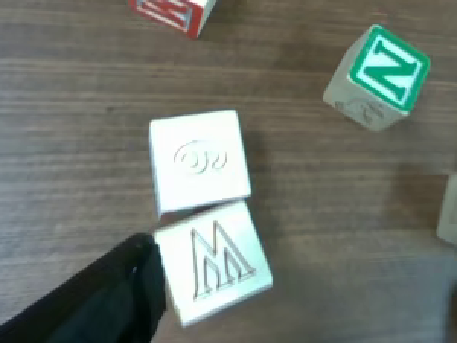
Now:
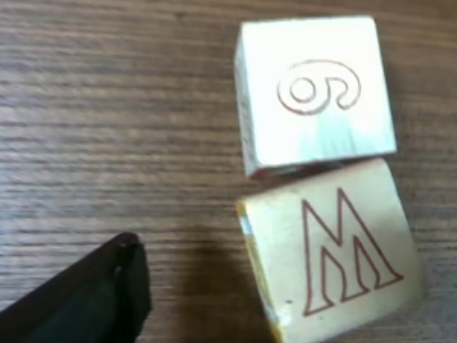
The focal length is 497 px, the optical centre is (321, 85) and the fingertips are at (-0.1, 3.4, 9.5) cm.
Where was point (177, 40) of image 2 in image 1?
[108, 126]
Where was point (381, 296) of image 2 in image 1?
[242, 283]
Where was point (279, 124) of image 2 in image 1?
[175, 182]
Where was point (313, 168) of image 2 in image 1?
[198, 208]
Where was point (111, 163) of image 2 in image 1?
[64, 216]
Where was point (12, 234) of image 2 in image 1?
out of view
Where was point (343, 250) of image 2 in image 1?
[218, 257]
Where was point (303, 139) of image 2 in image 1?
[191, 191]
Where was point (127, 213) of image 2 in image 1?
[78, 248]
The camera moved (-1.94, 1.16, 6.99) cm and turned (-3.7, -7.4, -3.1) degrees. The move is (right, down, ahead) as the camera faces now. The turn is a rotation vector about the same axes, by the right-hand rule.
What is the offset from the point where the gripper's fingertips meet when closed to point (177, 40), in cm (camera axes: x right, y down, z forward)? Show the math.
Same point in image 1: (108, 126)
Lens distortion: small
With the camera's turn undone = (108, 126) rotated by (3.7, 7.4, 3.1) degrees = (180, 83)
Shift in y = 83 - 40 = 43 px
Pixels from centre = 83 - 85 = -2 px
Depth = (focal length * move down - pixels from centre * move ahead) / shift = (497 * 1.16 - (-2) * 6.99) / 43 = (576.52 - (-13.98)) / 43 = 590.5 / 43 = 13.7 cm
Right of the camera = (x - centre x) * depth / focal length = (177 - 321) * 13.7 / 497 = -4.0 cm
Down from the camera = (y - centre y) * depth / focal length = (40 - 85) * 13.7 / 497 = -1.2 cm
From the fingertips = (right, down, depth) - fingertips = (-4.0, -1.2, 13.7) - (-0.1, 3.4, 9.5) = (-3.9, -4.6, 4.2) cm
Between the fingers? no
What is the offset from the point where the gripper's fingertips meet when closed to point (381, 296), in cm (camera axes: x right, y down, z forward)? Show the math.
Same point in image 1: (242, 283)
Lens distortion: small
With the camera's turn undone = (242, 283) rotated by (3.7, 7.4, 3.1) degrees = (299, 242)
Shift in x = 299 - 381 = -82 px
Pixels from centre = 299 - 321 = -22 px
Depth = (focal length * move right - pixels from centre * move ahead) / shift = (497 * (-1.94) - (-22) * 6.99) / (-82) = (-964.18 - (-153.78)) / (-82) = -810.4 / (-82) = 9.9 cm
Right of the camera = (x - centre x) * depth / focal length = (381 - 321) * 9.9 / 497 = 1.2 cm
Down from the camera = (y - centre y) * depth / focal length = (296 - 85) * 9.9 / 497 = 4.2 cm
From the fingertips = (right, down, depth) - fingertips = (1.2, 4.2, 9.9) - (-0.1, 3.4, 9.5) = (1.3, 0.8, 0.4) cm
Between the fingers? yes
